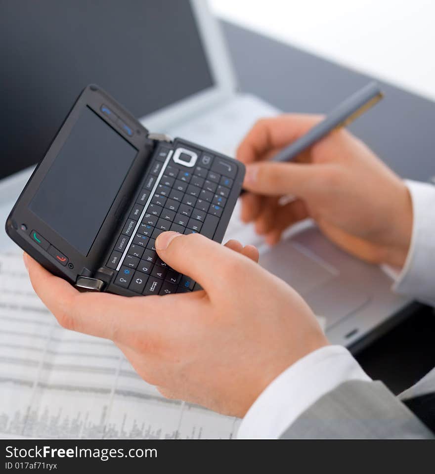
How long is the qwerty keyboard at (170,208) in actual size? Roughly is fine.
11 centimetres
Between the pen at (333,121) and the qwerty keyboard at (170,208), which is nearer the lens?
the qwerty keyboard
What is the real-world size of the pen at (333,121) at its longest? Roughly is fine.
15 centimetres
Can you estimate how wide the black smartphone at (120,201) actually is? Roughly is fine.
14 centimetres
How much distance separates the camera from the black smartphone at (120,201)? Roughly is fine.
49 centimetres
